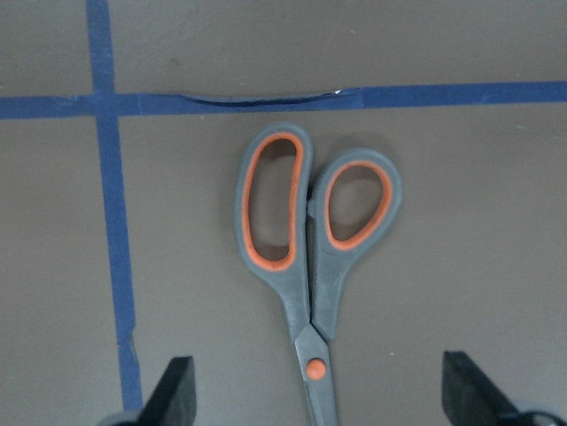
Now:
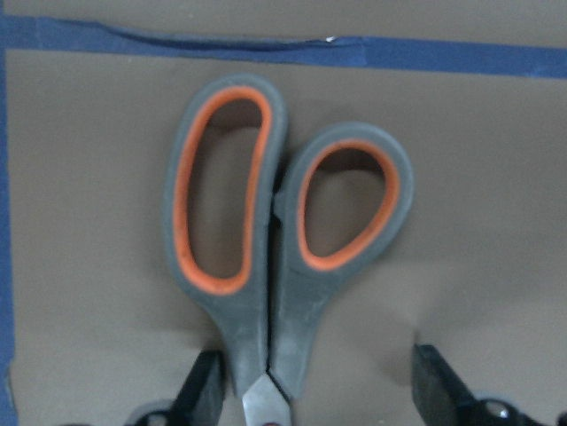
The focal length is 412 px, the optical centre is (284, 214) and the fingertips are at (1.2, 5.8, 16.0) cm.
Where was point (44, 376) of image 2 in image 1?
[156, 338]
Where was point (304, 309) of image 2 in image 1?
[333, 277]
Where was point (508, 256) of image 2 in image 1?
[473, 231]
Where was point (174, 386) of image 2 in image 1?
[246, 338]
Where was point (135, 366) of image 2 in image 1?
[218, 326]
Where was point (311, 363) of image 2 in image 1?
[340, 314]
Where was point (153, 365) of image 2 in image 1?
[230, 324]
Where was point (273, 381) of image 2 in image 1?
[315, 328]
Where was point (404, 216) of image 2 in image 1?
[397, 210]
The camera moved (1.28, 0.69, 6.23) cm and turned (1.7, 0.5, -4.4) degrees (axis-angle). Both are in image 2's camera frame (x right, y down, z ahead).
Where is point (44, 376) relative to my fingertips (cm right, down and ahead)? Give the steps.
In image 1: (156, 338)
Lens distortion: small
Without the rotation = (156, 338) rotated by (-1.7, -0.5, 4.4) degrees = (141, 341)
Parallax in x = 141 - 44 = 97 px
Pixels from centre = 141 - 284 = -143 px
Depth = (focal length * move right - pixels from centre * move ahead) / parallax = (412 * 1.28 - (-143) * 6.23) / 97 = (527.36 - (-890.89)) / 97 = 1418.25 / 97 = 14.6 cm
Right of the camera = (x - centre x) * depth / focal length = (44 - 284) * 14.6 / 412 = -8.5 cm
Down from the camera = (y - centre y) * depth / focal length = (376 - 214) * 14.6 / 412 = 5.7 cm
Offset = (right, down, depth) - fingertips = (-8.5, 5.7, 14.6) - (1.2, 5.8, 16.0) = (-9.7, -0.1, -1.4) cm
Would closing now pinch that exact spot? no
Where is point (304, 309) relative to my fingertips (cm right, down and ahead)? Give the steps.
In image 1: (333, 277)
Lens distortion: small
Without the rotation = (333, 277) rotated by (-1.7, -0.5, 4.4) degrees = (324, 293)
Parallax in x = 324 - 304 = 20 px
Pixels from centre = 324 - 284 = 40 px
Depth = (focal length * move right - pixels from centre * move ahead) / parallax = (412 * 1.28 - 40 * 6.23) / 20 = (527.36 - 249.2) / 20 = 278.16 / 20 = 13.9 cm
Right of the camera = (x - centre x) * depth / focal length = (304 - 284) * 13.9 / 412 = 0.7 cm
Down from the camera = (y - centre y) * depth / focal length = (309 - 214) * 13.9 / 412 = 3.2 cm
Offset = (right, down, depth) - fingertips = (0.7, 3.2, 13.9) - (1.2, 5.8, 16.0) = (-0.5, -2.6, -2.1) cm
Would closing now pinch that exact spot? no
